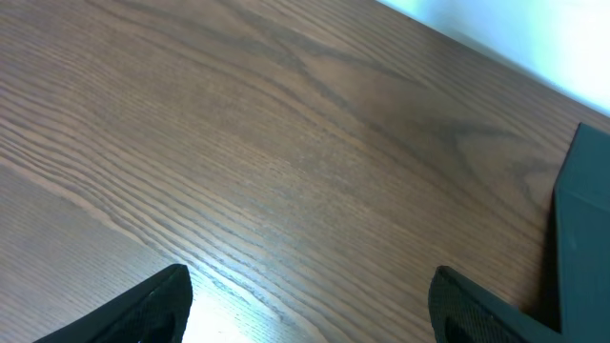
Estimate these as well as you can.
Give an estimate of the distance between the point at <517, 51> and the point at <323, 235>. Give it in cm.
That's roughly 30.0 centimeters.
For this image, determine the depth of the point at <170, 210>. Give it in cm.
I'd say 32.3 centimeters.
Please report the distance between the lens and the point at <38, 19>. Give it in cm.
About 34.6 centimeters from the camera.
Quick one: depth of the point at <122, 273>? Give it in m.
It's about 0.316 meters away.
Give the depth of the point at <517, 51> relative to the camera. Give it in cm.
About 34.6 centimeters.
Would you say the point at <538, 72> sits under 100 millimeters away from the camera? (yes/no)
No.
